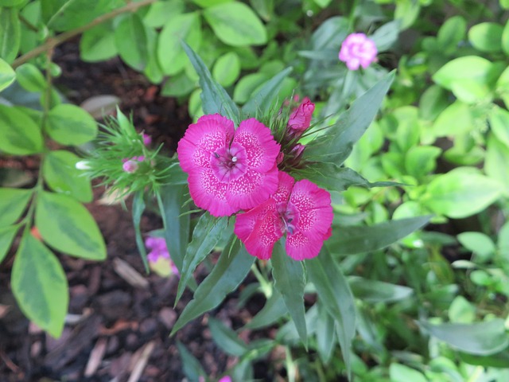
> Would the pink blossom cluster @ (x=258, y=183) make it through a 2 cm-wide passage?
No
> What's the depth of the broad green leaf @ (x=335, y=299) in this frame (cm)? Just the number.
19.0
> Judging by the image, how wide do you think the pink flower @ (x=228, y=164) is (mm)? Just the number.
27
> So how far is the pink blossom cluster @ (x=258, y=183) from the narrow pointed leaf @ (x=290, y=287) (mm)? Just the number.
37
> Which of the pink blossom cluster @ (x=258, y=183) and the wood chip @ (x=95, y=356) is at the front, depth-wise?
pink blossom cluster
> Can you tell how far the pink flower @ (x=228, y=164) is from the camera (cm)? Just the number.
15.6
